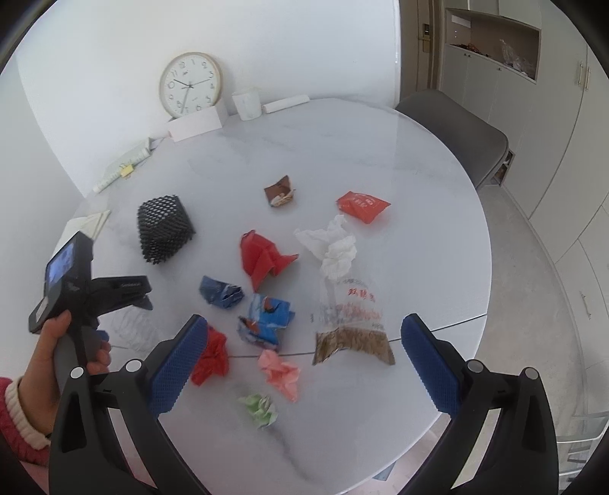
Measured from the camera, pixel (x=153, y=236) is 32.7cm away.
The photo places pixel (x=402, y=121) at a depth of 53.9cm.
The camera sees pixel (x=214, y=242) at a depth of 36.5cm.
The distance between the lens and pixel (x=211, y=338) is 23.1cm.
